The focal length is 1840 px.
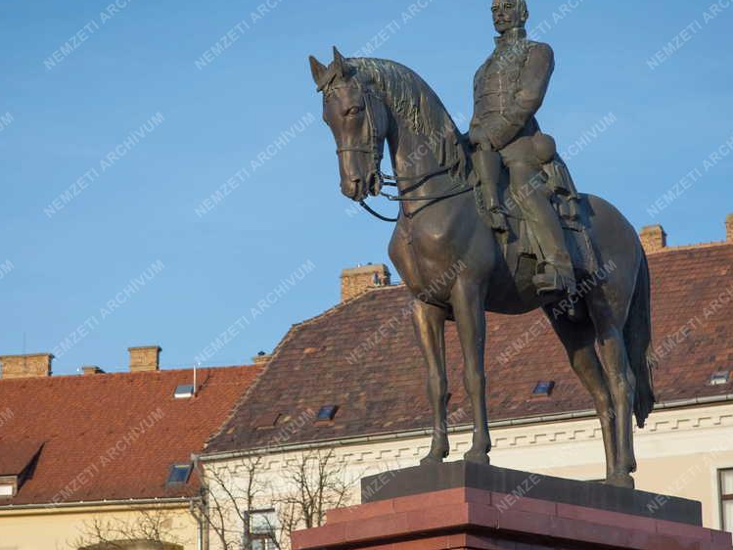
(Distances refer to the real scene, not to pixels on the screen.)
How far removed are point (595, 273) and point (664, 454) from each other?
71.9 ft

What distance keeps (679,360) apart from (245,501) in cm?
994

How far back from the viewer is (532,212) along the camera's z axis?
13529 mm

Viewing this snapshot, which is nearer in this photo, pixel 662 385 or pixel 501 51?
pixel 501 51

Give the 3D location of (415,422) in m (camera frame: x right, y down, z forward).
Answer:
(0.99, 2.99, 37.46)

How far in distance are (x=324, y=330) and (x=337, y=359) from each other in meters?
1.59

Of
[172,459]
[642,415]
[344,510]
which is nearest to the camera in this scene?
[344,510]

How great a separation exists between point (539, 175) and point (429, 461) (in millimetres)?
2449

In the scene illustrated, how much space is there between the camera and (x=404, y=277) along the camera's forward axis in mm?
13420

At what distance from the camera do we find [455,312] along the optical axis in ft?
43.1

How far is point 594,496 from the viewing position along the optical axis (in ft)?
43.0

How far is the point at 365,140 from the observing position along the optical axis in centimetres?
1298

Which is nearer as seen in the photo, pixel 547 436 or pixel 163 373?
pixel 547 436

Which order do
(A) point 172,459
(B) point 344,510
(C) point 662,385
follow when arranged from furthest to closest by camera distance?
(A) point 172,459 > (C) point 662,385 > (B) point 344,510

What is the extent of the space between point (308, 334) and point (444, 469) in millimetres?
30104

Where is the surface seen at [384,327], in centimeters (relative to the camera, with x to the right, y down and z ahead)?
(39, 117, 4131)

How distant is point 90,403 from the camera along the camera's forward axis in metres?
45.7

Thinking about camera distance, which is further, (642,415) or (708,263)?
(708,263)

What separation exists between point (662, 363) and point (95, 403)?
15702mm

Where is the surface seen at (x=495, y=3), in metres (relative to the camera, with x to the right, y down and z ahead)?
(1.01, -2.12, 14.37)

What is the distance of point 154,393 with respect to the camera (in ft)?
149

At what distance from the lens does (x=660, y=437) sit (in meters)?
35.5

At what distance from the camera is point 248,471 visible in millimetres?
38617
